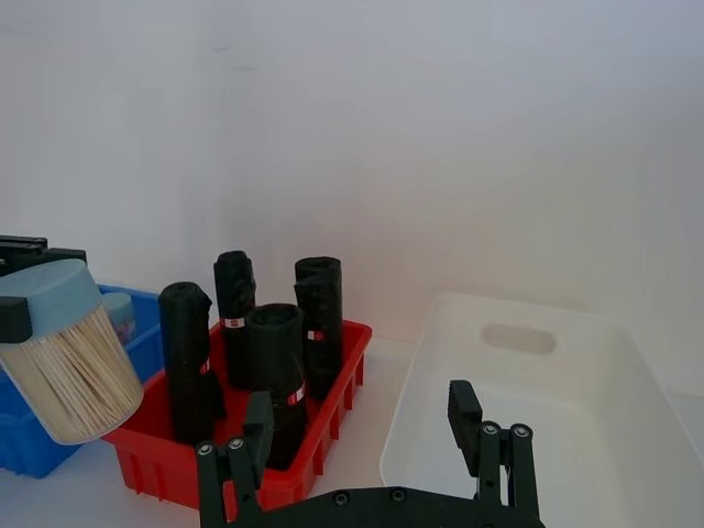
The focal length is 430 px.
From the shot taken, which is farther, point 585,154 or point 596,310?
point 596,310

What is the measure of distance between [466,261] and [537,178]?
4.91 inches

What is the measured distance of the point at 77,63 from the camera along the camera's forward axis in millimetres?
614

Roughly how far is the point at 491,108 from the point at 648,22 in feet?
0.498

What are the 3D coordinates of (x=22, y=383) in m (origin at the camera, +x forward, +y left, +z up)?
(0.195, 0.149, -0.054)

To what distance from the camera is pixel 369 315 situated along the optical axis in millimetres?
608

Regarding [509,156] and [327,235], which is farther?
[327,235]

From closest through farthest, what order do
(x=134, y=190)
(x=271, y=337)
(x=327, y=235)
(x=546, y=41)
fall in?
1. (x=271, y=337)
2. (x=546, y=41)
3. (x=327, y=235)
4. (x=134, y=190)

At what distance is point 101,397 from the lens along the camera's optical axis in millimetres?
211

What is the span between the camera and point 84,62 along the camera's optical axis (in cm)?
61.0

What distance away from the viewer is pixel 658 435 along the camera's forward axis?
1.052 ft

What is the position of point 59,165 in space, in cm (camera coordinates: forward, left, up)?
(69.1, 46.8, 15.9)

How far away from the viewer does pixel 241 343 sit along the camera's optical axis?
0.474 m

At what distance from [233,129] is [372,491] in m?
0.546

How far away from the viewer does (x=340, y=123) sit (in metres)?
0.527

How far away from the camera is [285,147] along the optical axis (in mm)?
562

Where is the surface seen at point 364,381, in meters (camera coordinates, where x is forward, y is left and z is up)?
(0.519, -0.017, -0.140)

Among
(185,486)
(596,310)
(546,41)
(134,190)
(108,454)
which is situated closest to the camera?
(185,486)

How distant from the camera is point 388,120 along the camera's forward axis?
1.664 ft

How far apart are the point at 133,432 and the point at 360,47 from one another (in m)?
0.447

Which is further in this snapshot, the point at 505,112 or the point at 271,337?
the point at 505,112

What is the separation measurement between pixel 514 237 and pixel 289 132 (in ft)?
1.001

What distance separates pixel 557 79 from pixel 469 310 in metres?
0.257
